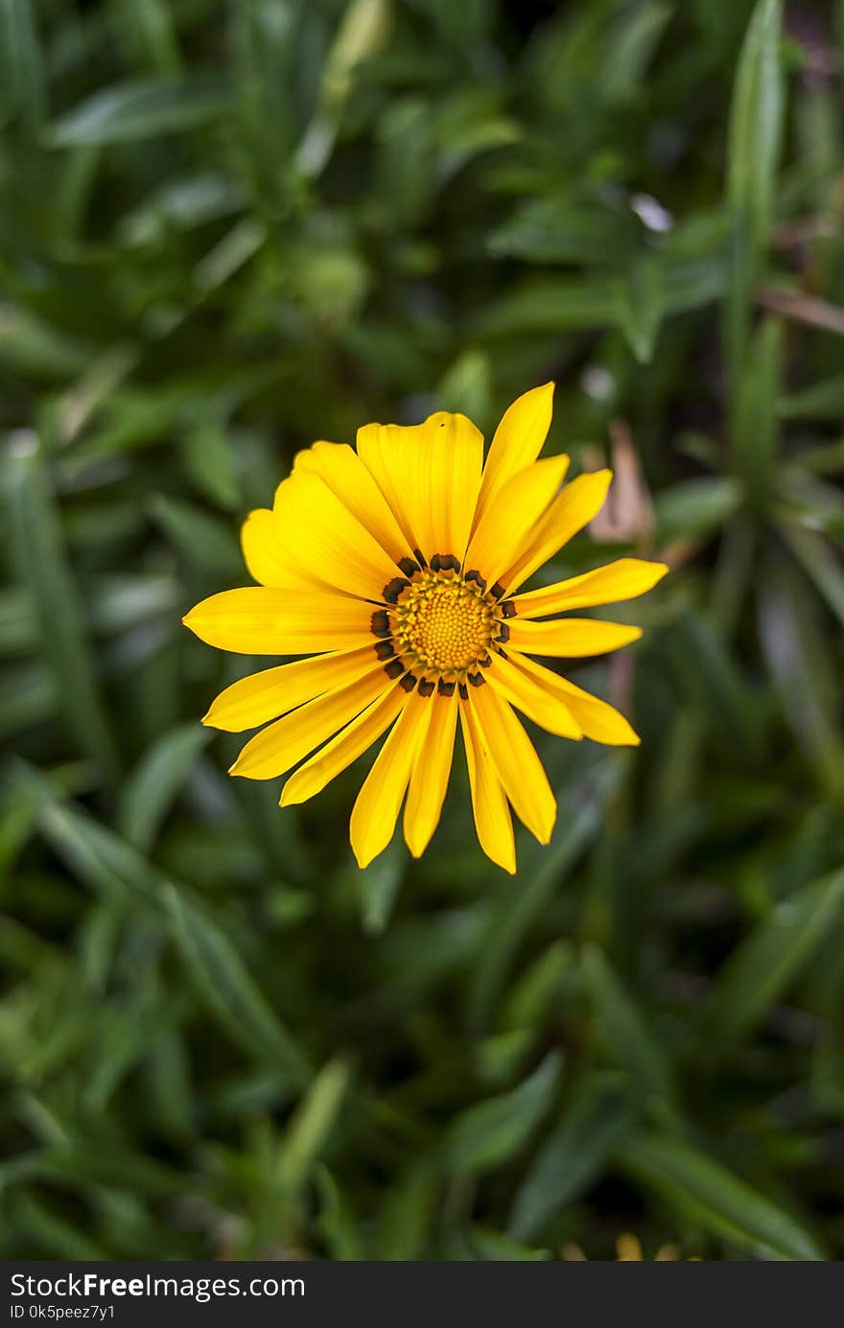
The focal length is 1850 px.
In the actual world, the yellow flower near (x=420, y=626) is how far from the yellow petal near (x=281, y=621)? Tell me briefly. approx 1 in
Between the yellow flower near (x=420, y=626) and the green leaf near (x=177, y=917), which is further from where the shot was taken? Answer in a sentence. The green leaf is the more distant one.
Would the yellow flower near (x=420, y=626) go between two walls 2 in apart? Yes or no? no
Determine the length of the yellow petal near (x=281, y=621). Answer in a sentence. It comes to about 1 in.
Determine whether the yellow petal near (x=281, y=621) is narrower than 0.8 in. Yes or no? yes
Say the depth of the yellow petal near (x=281, y=621). Tell me briefly. 11 in, roughly.
